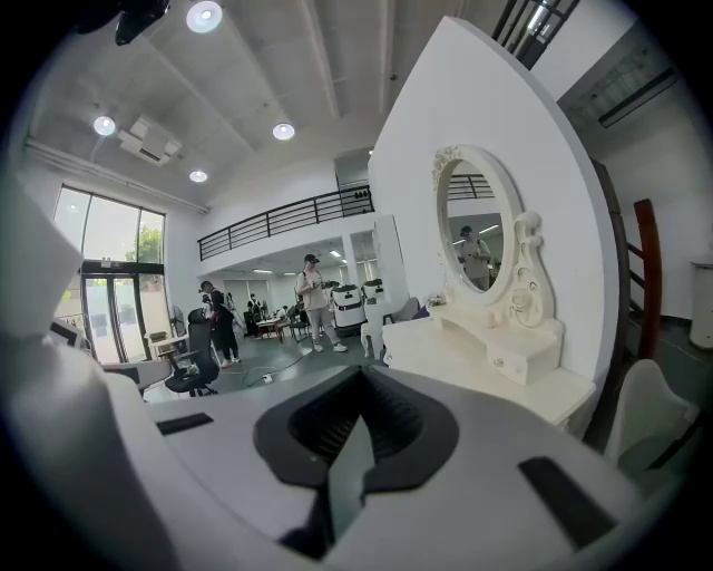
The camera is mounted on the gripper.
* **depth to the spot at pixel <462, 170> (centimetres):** 55
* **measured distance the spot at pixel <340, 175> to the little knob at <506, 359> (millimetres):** 5401
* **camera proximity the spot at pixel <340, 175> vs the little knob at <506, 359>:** little knob at <506, 359>
